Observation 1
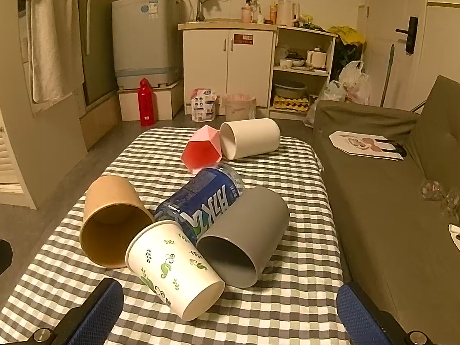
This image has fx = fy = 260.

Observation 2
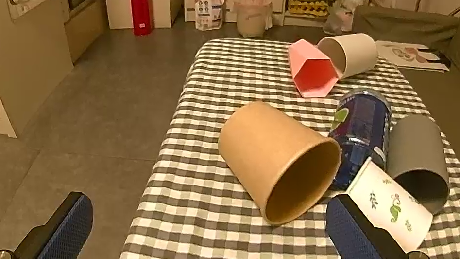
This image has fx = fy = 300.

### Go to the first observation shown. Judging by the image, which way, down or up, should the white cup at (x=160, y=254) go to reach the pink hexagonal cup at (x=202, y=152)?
up

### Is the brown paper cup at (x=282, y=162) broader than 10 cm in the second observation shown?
no

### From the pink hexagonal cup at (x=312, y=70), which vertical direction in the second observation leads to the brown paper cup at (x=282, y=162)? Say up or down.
down

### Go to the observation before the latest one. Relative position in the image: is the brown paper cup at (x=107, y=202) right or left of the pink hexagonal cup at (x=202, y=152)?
left

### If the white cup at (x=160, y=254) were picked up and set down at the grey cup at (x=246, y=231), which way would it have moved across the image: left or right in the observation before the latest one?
right

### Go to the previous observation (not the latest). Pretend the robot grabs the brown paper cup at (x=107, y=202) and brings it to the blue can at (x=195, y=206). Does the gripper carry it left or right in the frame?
right

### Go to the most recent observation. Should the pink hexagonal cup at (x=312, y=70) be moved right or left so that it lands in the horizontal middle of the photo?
left

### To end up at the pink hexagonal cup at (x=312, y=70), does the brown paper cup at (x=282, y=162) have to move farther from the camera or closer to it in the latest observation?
farther

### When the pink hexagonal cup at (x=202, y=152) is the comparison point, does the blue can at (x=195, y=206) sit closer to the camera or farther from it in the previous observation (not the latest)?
closer

